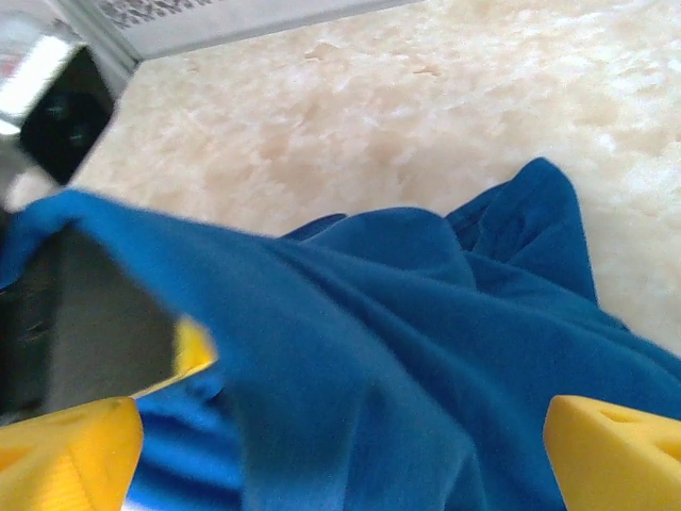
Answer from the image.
Which of the surface at (85, 345) and the surface at (662, 21) is at the greater distance from the camera?
A: the surface at (662, 21)
B: the surface at (85, 345)
A

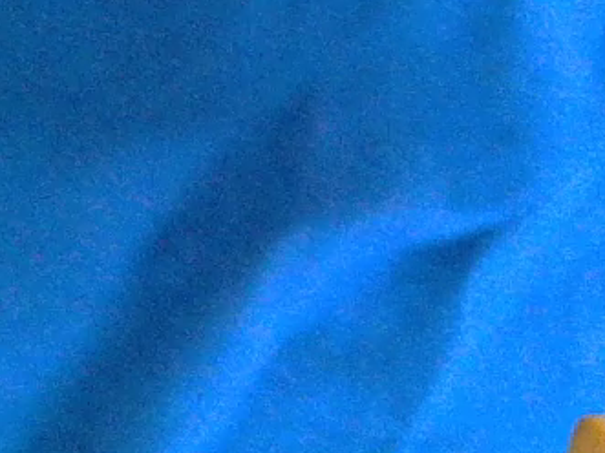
Which of the surface at (245, 136) and the surface at (443, 366) is at the greater distance from the camera?
A: the surface at (245, 136)
B: the surface at (443, 366)
B

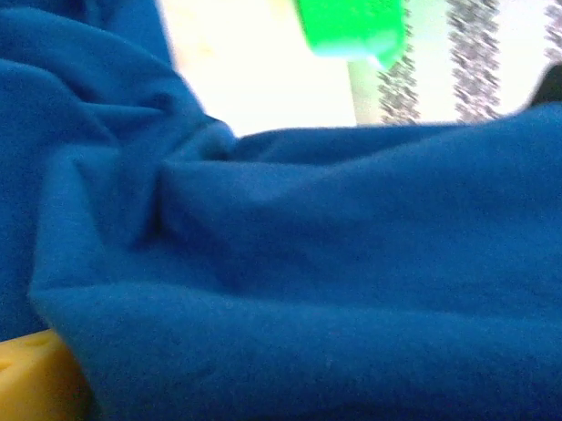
Which of the surface at (69, 43) and the surface at (147, 25) is at the greater distance from the camera?
A: the surface at (69, 43)
B: the surface at (147, 25)
B

